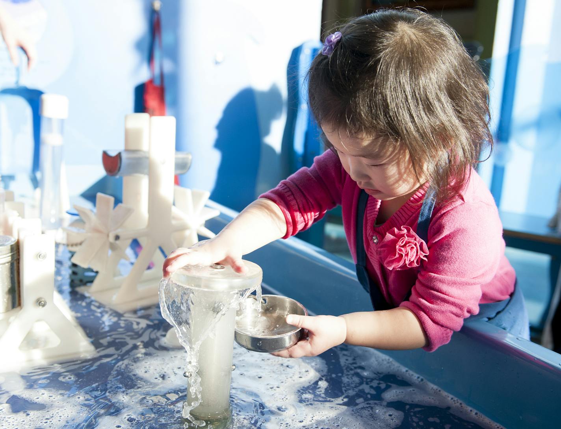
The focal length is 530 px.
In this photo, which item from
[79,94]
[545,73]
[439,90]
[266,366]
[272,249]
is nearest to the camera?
[439,90]

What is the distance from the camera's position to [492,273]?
31.7 inches

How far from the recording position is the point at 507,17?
223 cm

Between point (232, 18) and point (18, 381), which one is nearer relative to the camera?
point (18, 381)

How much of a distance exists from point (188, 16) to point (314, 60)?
0.91m

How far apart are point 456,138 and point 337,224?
245 cm

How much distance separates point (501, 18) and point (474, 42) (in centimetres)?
41

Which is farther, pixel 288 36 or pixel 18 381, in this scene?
pixel 288 36

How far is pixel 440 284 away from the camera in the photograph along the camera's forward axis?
733 millimetres

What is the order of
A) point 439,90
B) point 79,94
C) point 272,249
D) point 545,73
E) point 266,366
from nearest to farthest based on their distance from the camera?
point 439,90, point 266,366, point 272,249, point 79,94, point 545,73

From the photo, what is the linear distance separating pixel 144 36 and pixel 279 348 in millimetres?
1288

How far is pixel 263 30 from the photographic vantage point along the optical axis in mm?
1650

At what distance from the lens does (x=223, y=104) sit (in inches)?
64.2

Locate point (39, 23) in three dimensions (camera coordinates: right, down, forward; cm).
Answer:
(-67, -54, 147)

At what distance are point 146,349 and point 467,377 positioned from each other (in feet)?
1.70

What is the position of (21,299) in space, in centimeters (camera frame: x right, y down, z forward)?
(-41, 14, 84)

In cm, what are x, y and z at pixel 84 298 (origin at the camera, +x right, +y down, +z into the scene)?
(-40, 17, 109)

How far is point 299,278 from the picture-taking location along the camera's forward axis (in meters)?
1.12

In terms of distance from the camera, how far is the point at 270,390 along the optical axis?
2.61 ft

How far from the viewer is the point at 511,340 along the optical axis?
2.39 feet

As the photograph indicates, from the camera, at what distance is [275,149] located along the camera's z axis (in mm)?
1723

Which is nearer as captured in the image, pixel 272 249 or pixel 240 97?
pixel 272 249

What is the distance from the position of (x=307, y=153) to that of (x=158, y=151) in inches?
30.9
